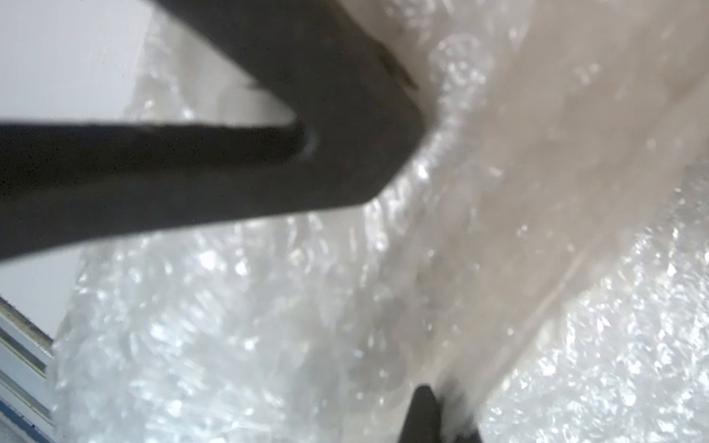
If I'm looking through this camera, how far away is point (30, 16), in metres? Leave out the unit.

0.186

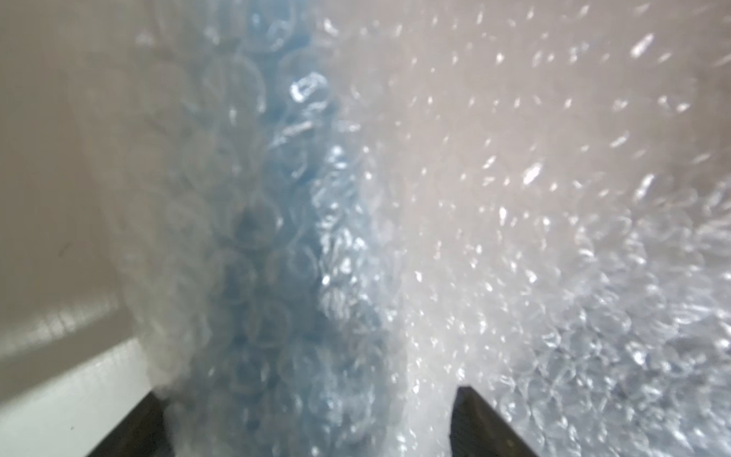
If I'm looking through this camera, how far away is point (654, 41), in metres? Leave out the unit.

0.096

